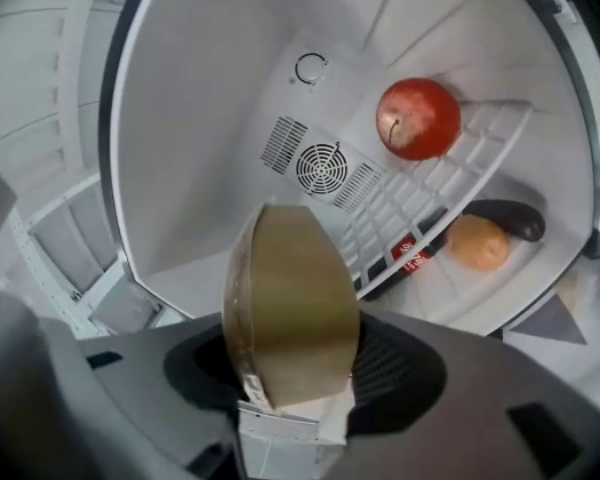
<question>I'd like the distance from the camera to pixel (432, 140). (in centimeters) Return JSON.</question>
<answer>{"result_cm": 11.0}</answer>
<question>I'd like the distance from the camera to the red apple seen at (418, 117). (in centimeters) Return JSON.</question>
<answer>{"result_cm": 10.2}</answer>
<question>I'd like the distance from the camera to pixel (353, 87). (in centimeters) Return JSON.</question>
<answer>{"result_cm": 17.7}</answer>
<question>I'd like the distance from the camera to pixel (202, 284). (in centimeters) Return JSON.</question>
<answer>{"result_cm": 22.7}</answer>
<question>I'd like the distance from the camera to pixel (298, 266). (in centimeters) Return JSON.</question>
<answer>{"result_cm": 7.3}</answer>
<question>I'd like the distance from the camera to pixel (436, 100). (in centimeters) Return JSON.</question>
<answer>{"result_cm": 9.0}</answer>
